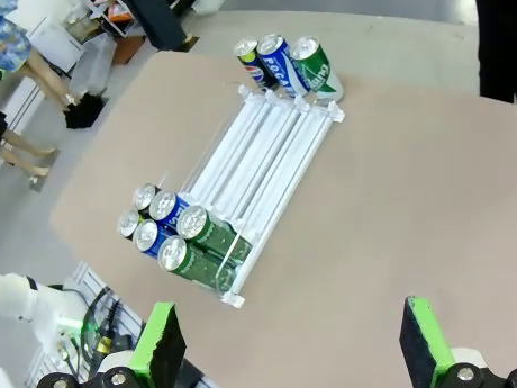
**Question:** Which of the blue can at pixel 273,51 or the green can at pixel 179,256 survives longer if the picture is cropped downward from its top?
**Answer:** the green can

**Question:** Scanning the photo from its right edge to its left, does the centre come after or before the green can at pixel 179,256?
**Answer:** before

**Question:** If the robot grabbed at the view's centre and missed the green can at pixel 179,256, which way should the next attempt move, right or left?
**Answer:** left

